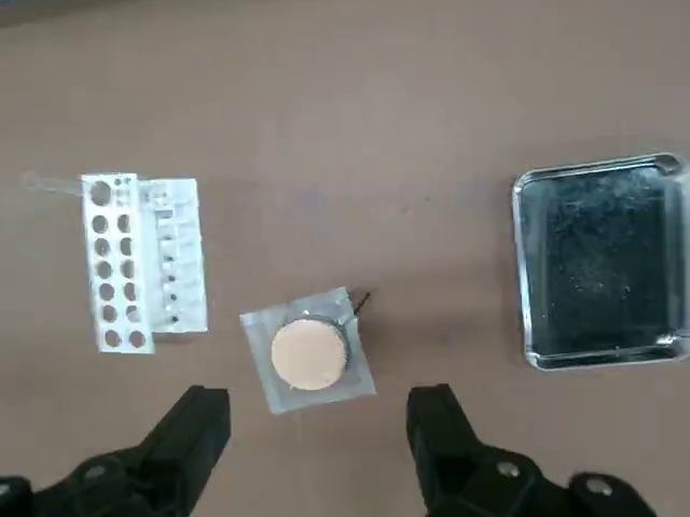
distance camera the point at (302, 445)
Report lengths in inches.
~24.4 in.

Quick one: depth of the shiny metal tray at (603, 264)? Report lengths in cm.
~54.1 cm.

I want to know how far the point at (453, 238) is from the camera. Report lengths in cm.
~55.7 cm.

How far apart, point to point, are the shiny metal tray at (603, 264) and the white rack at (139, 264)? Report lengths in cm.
~58.9 cm.

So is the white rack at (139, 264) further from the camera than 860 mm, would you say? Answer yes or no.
No.

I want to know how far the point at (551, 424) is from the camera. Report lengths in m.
~0.577 m.

